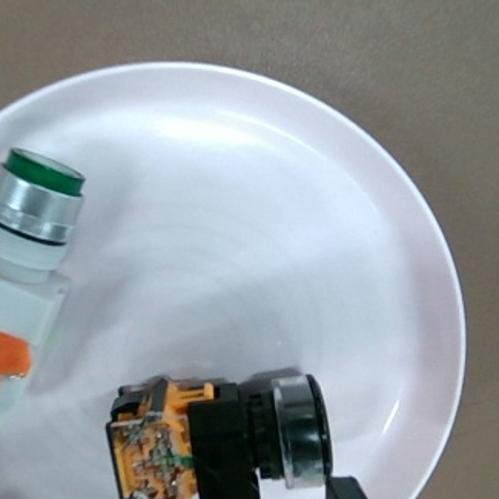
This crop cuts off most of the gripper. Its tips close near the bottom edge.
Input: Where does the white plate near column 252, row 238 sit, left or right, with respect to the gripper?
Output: right
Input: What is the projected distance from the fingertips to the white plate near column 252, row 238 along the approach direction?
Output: 0.038 metres
